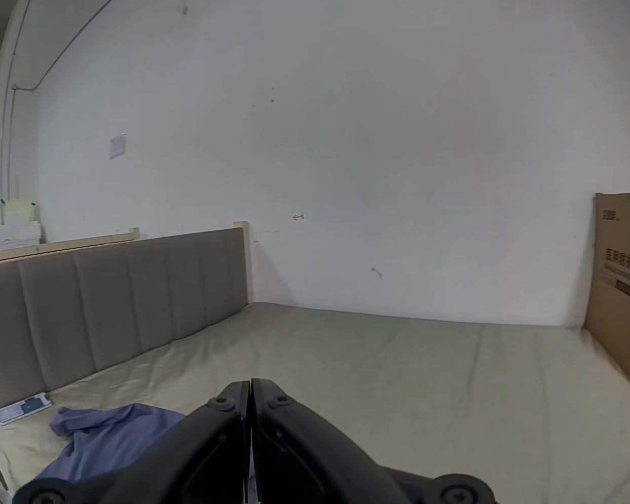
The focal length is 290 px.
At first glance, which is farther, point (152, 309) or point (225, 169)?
point (225, 169)

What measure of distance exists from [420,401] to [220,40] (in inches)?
67.47

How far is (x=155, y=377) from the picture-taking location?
2.038 feet

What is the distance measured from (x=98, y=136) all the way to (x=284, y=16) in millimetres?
1649

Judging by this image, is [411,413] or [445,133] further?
[445,133]

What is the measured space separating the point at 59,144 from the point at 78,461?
121.39 inches

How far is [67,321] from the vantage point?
0.511m

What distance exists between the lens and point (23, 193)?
2.255 meters

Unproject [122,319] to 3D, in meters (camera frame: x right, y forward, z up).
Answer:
(-0.529, 0.666, -0.192)

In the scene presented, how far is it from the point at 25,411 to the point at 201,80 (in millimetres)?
1588

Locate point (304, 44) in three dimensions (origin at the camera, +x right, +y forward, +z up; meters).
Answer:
(-0.003, 1.061, 0.904)

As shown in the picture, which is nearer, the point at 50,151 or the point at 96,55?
the point at 96,55

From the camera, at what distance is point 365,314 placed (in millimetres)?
1136

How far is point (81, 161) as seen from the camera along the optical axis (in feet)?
5.884

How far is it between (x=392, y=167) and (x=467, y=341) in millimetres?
654

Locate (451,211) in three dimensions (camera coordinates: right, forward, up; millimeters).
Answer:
(499, 979, 144)

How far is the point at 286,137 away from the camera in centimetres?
116.6

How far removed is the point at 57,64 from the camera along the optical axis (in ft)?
6.170

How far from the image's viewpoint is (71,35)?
168.4 centimetres

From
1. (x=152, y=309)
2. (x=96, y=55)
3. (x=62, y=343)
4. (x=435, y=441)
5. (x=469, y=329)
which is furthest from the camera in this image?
(x=96, y=55)

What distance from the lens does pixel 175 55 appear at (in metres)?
1.308

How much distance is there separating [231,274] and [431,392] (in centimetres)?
86.4

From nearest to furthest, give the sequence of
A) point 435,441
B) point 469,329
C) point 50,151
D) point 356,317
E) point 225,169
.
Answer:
point 435,441 < point 469,329 < point 356,317 < point 225,169 < point 50,151
